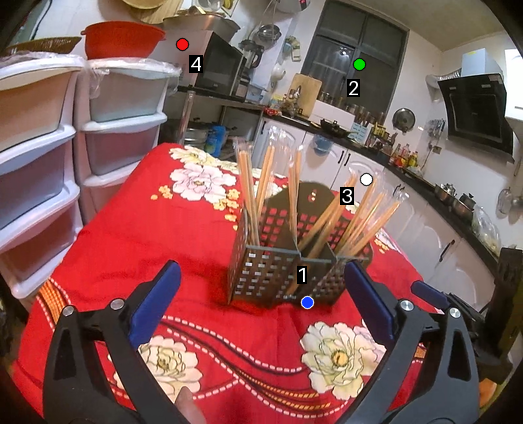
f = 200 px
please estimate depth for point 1 Approx. 0.27 m.
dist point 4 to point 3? Approx. 1.79 m.
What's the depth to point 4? Approx. 0.57 m.
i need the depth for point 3 Approx. 1.71 m.
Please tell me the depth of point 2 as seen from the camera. Approx. 1.76 m.
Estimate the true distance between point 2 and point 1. Approx. 2.66 m.
